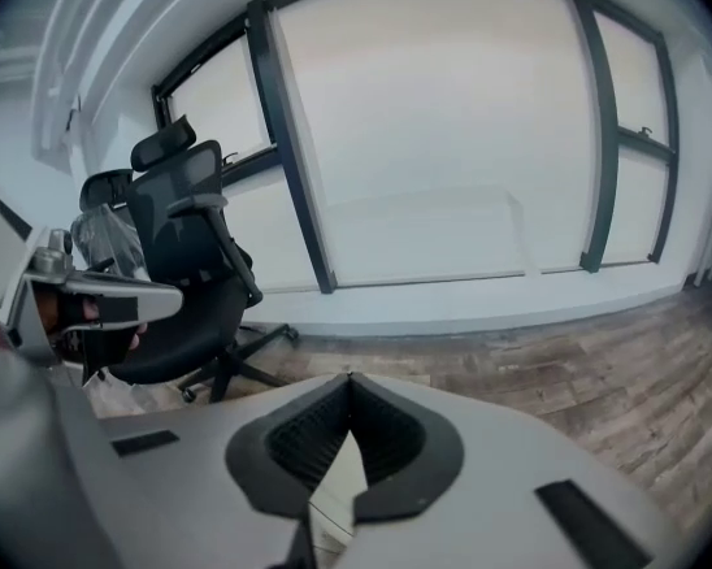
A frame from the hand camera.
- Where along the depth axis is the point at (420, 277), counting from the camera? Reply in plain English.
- About 42.9 inches from the camera.
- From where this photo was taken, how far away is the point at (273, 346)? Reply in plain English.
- Roughly 38.8 inches.
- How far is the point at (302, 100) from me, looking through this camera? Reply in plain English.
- Its depth is about 28.0 inches.
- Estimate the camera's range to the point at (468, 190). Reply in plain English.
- Looks like 31.9 inches.
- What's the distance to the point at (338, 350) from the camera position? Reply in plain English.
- About 35.3 inches.
